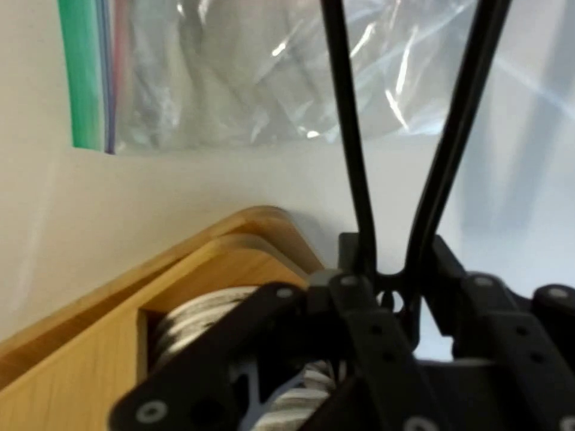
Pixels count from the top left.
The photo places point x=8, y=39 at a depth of 15.4cm.
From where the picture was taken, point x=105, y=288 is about 22.9cm away.
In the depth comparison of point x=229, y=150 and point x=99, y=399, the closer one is point x=99, y=399.
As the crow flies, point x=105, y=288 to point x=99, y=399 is 6.7cm.
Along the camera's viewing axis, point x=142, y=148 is 19.1cm out.
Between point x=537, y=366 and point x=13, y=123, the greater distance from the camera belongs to point x=13, y=123.
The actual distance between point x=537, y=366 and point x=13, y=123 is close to 18.8cm.
